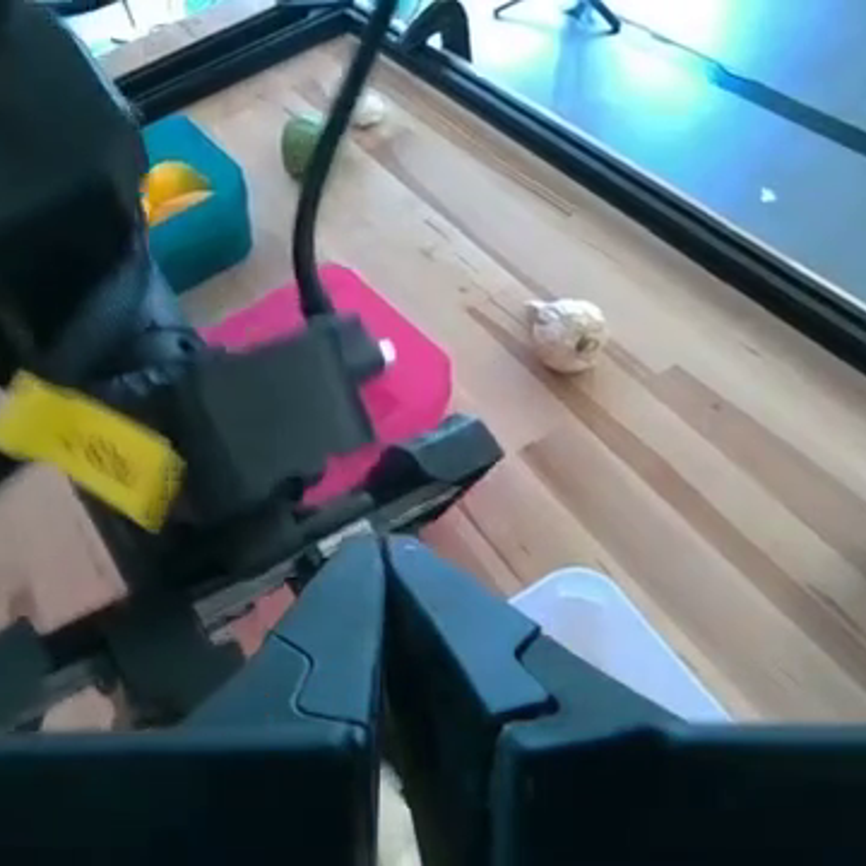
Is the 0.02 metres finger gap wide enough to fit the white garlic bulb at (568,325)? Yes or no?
No.
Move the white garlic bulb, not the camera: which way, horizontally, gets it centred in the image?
Left.
